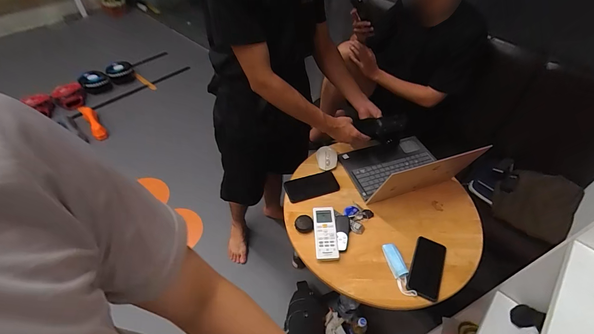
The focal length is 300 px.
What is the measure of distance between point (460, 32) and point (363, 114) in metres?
0.48

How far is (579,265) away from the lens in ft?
1.92

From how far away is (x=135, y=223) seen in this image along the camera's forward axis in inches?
10.78

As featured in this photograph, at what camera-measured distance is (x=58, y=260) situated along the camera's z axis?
19.3cm

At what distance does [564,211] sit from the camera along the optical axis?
1.23 m

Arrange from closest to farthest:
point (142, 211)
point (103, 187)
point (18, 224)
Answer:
point (18, 224) < point (103, 187) < point (142, 211)

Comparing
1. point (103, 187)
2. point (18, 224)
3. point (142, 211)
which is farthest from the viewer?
point (142, 211)

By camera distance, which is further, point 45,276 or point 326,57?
point 326,57

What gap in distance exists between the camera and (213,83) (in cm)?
101.8

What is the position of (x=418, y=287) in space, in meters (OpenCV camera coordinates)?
(0.304, 0.299, 0.731)

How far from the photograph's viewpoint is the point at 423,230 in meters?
0.87

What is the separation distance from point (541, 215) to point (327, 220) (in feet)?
3.42

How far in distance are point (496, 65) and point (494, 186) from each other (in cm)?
54.7

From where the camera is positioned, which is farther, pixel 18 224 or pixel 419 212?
pixel 419 212

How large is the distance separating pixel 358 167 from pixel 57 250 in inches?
35.56

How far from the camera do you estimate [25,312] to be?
6.66 inches

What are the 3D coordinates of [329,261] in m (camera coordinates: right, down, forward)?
(0.088, 0.247, 0.784)

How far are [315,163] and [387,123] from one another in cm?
27.7

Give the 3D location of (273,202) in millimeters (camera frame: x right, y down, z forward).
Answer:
(-133, 205, 1751)

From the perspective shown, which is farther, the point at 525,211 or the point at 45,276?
the point at 525,211

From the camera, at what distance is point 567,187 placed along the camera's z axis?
4.327 feet

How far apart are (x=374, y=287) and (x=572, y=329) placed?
391 millimetres

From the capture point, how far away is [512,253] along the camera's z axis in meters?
1.27
